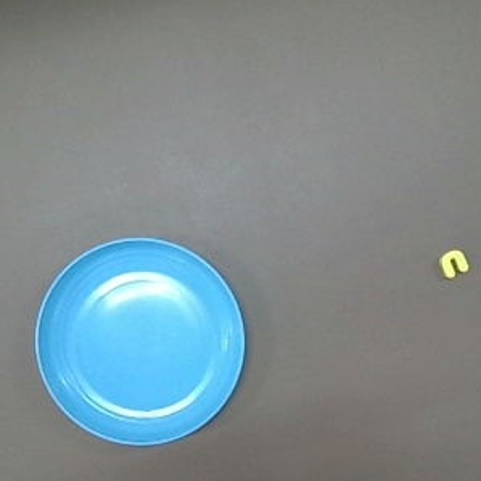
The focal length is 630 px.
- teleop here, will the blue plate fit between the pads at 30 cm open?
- yes
